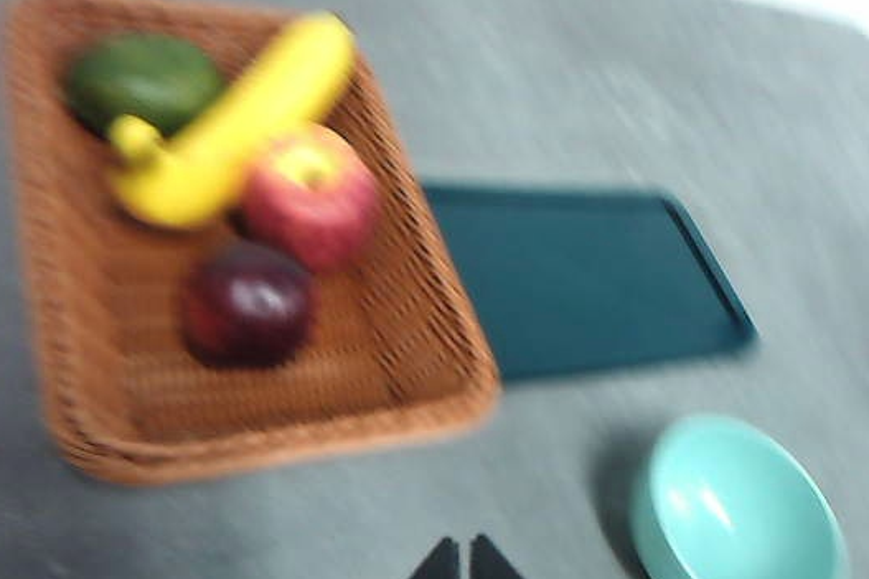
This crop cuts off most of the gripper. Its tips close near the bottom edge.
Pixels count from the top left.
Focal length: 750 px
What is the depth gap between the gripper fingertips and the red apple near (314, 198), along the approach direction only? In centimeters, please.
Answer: 27.4cm
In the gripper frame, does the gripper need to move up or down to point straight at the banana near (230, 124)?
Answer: up
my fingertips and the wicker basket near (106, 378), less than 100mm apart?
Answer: no
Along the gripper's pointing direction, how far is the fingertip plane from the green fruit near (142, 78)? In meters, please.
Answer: 0.314m
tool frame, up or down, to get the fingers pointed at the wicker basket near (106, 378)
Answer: down
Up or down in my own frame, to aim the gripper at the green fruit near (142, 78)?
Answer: up
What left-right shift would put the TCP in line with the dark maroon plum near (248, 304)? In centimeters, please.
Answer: left 9.8cm
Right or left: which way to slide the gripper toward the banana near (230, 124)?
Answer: left
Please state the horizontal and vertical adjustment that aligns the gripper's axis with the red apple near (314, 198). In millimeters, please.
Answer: left 76mm, up 25mm
